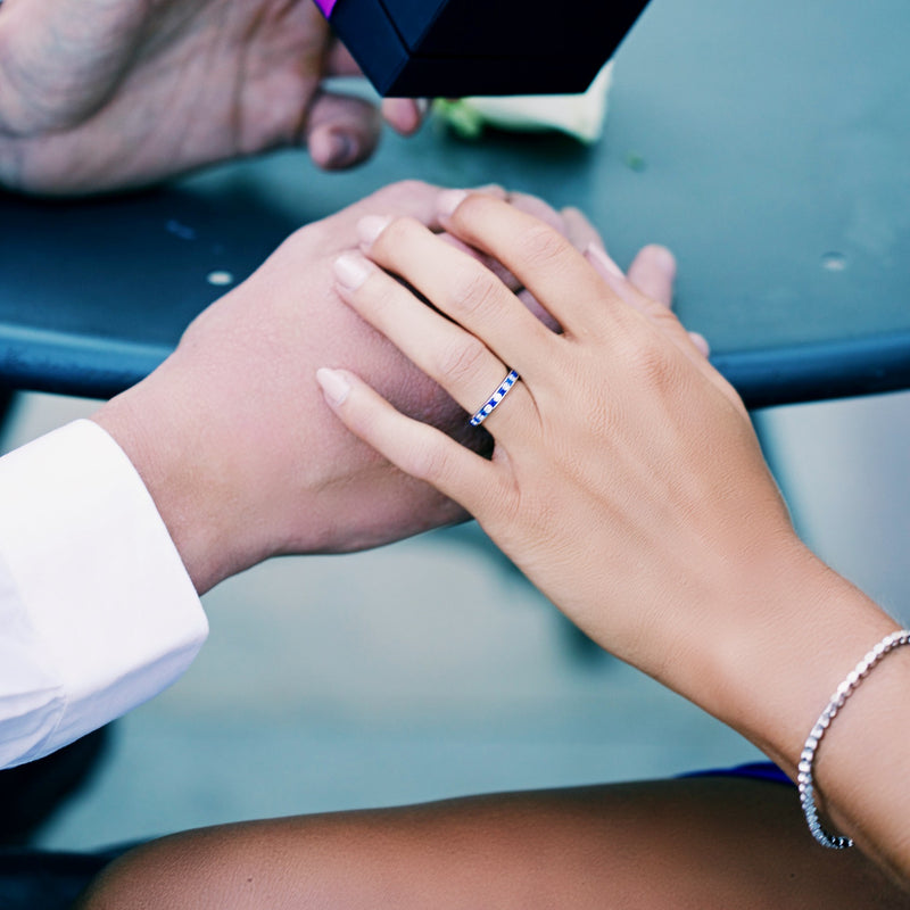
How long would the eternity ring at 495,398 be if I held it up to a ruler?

0.018 m

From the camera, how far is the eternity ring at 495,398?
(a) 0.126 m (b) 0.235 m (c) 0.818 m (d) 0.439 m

(d) 0.439 m

